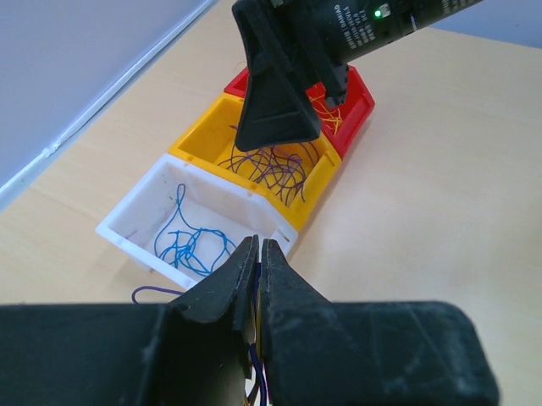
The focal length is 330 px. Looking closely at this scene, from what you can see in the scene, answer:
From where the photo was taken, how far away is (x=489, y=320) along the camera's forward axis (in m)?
0.346

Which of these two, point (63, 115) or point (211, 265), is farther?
point (63, 115)

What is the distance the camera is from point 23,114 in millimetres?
481

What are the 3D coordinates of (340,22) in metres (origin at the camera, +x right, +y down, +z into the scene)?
(0.041, -0.114, 0.203)

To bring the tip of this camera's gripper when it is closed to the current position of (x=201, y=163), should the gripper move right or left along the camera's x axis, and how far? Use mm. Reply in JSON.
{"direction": "left", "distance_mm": 76}

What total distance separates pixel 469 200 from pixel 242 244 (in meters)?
0.391

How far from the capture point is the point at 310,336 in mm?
32

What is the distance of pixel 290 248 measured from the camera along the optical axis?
0.375 metres

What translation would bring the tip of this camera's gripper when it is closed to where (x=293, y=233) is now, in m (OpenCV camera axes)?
(0.028, 0.012, 0.225)

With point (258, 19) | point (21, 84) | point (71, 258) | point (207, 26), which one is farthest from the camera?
point (207, 26)

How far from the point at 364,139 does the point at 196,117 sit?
0.875 ft

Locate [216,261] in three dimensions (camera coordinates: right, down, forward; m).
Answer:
(-0.069, 0.065, 0.400)

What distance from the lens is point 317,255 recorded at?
1.307 feet

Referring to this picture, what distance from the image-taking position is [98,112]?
572mm

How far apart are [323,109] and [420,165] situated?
0.168m

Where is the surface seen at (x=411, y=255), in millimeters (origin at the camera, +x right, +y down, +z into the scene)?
(163, 56, 390)

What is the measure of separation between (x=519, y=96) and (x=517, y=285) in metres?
0.319

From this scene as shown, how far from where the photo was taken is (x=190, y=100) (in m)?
0.558

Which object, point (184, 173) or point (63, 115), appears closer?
point (184, 173)

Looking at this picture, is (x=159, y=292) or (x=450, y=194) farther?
(x=450, y=194)

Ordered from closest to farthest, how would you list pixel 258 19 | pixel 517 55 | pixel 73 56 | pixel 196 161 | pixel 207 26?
pixel 258 19
pixel 196 161
pixel 73 56
pixel 517 55
pixel 207 26

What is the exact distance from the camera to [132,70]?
24.13 inches

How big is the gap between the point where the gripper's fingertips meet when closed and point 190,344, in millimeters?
107

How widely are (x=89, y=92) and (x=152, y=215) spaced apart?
31.0 cm

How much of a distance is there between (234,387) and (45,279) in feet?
1.431

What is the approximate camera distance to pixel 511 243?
1.275 feet

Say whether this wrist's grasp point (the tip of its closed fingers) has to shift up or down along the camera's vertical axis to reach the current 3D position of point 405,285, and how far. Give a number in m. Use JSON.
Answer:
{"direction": "down", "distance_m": 0.071}
